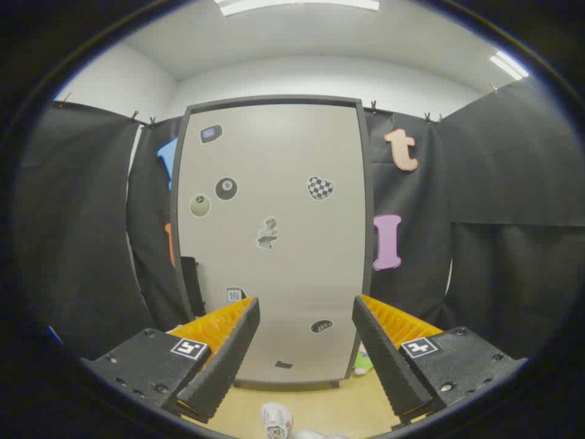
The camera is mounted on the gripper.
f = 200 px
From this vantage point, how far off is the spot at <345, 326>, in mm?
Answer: 345 mm
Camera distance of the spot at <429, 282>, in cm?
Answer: 89.3 cm
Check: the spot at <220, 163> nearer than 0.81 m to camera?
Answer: Yes
